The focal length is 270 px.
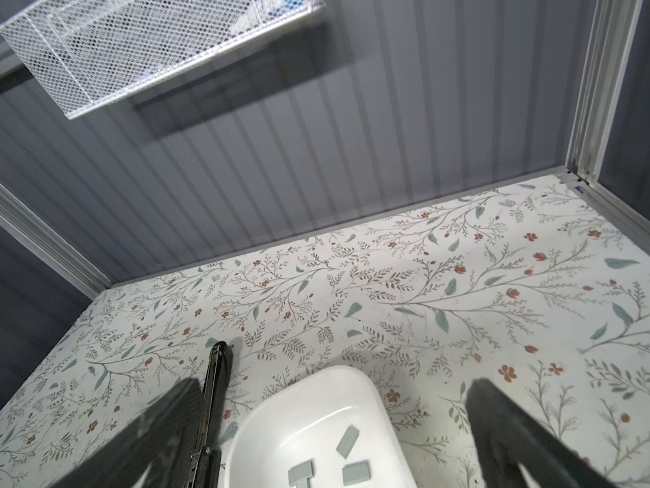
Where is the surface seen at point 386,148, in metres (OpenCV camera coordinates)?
(0.120, -0.176, 0.526)

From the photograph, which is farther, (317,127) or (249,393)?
(317,127)

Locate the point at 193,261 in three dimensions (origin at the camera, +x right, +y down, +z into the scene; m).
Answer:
(-0.353, 0.044, 0.759)

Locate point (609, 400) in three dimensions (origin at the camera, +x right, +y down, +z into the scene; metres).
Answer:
(0.270, 0.138, 0.251)

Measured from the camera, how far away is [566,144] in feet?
1.62

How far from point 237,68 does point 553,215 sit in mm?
563

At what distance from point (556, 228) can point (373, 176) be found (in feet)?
1.05

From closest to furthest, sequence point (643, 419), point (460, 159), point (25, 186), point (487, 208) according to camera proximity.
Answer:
1. point (643, 419)
2. point (487, 208)
3. point (460, 159)
4. point (25, 186)

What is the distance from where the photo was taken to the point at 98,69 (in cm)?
36.3

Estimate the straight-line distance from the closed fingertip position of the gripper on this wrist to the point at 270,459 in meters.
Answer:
0.29

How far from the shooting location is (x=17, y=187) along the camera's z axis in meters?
0.65

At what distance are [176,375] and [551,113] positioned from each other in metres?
0.77

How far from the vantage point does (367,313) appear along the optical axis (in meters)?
0.42

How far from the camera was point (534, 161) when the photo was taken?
1.697ft

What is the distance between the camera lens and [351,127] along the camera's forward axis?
1.666ft

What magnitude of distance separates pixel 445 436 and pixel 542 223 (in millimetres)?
335

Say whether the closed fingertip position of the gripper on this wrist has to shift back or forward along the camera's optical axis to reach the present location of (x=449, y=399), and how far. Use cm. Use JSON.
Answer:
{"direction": "forward", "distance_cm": 20.5}

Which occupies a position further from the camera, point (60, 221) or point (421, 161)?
point (60, 221)

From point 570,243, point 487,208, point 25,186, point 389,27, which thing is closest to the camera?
point 570,243

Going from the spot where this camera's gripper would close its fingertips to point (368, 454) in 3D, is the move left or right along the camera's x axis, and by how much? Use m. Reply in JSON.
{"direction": "right", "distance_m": 0.044}

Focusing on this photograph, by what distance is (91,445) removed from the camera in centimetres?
43.3

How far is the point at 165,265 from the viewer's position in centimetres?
77.8

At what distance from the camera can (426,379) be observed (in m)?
0.32

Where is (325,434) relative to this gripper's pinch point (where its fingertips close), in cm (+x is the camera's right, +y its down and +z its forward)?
(-0.1, 15.5, 22.2)

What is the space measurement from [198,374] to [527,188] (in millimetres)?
640

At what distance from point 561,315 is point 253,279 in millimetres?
504

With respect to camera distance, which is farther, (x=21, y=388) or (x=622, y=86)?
(x=21, y=388)
